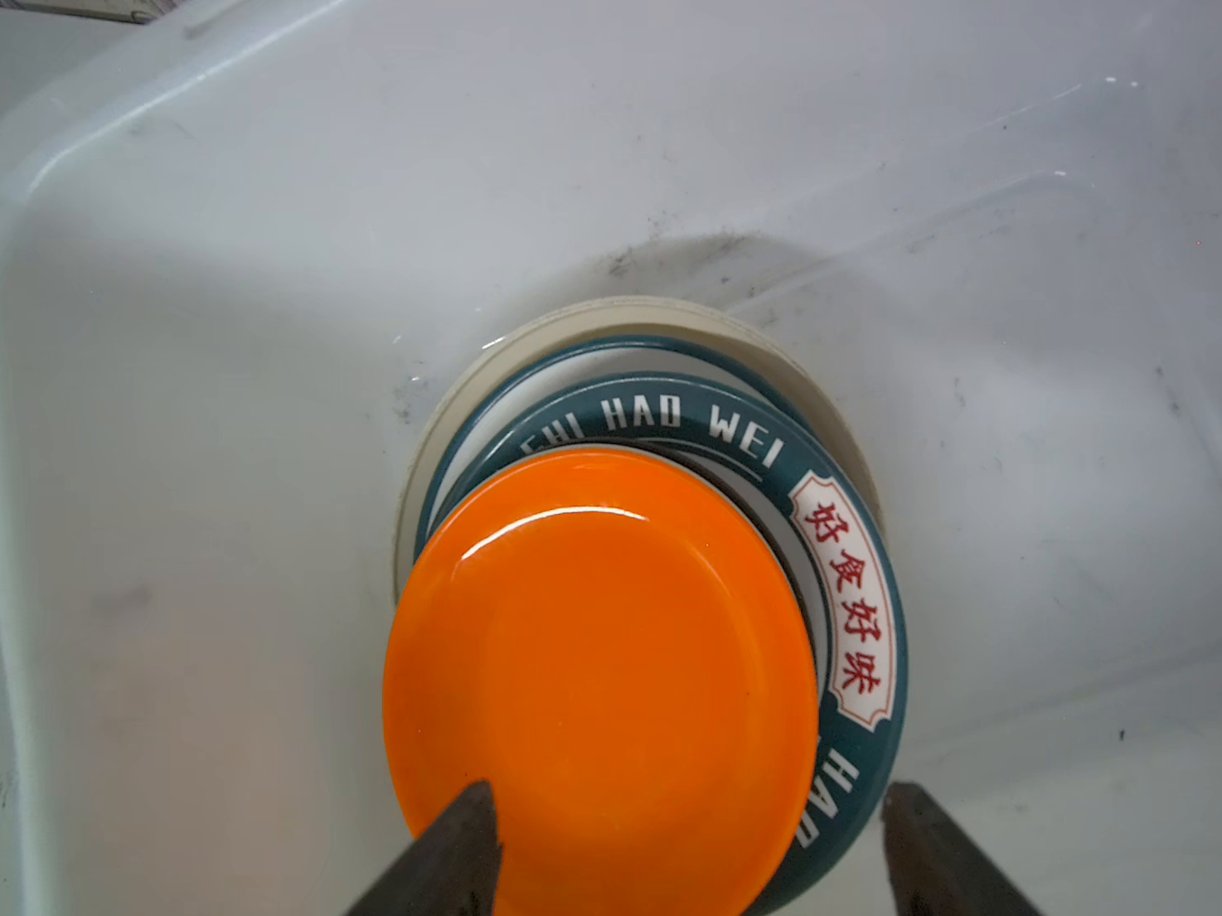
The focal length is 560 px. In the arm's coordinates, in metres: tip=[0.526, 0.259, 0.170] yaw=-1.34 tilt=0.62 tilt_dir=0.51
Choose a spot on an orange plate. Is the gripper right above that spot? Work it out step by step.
Orange plate: at (600, 657)
Going straight down, the gripper lands at: (728, 702)
Offset right in the picture: about -0.041 m
Offset up in the picture: about 0.012 m
Picture right, in the arm's axes = (cos(yaw), sin(yaw)) = (cos(-1.34), sin(-1.34)) = (0.229, -0.973)
Picture up, in the arm's axes = (-sin(yaw), cos(yaw)) = (0.973, 0.229)
Move = offset right * picture right + offset up * picture up = -0.041 * (0.229, -0.973) + 0.012 * (0.973, 0.229) = (0.002, 0.043) m
Target = tip + move = (0.526, 0.259) + (0.002, 0.043) = (0.528, 0.302) m
Length of the move = sqrt(0.002^2 + 0.043^2) = 0.043 m
Lined up (within 0.02 m)? 0.043 >= 0.02, so no
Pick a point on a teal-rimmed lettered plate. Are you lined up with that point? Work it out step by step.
Teal-rimmed lettered plate: at (666, 409)
Going straight down, the gripper lands at: (728, 702)
Offset right in the picture: about -0.022 m
Offset up in the picture: about 0.091 m
Picture right, in the arm's axes = (cos(yaw), sin(yaw)) = (cos(-1.34), sin(-1.34)) = (0.229, -0.973)
Picture up, in the arm's axes = (-sin(yaw), cos(yaw)) = (0.973, 0.229)
Move = offset right * picture right + offset up * picture up = -0.022 * (0.229, -0.973) + 0.091 * (0.973, 0.229) = (0.084, 0.042) m
Target = tip + move = (0.526, 0.259) + (0.084, 0.042) = (0.610, 0.301) m
Length of the move = sqrt(0.084^2 + 0.042^2) = 0.094 m
Lined up (within 0.02 m)? 0.094 >= 0.02, so no
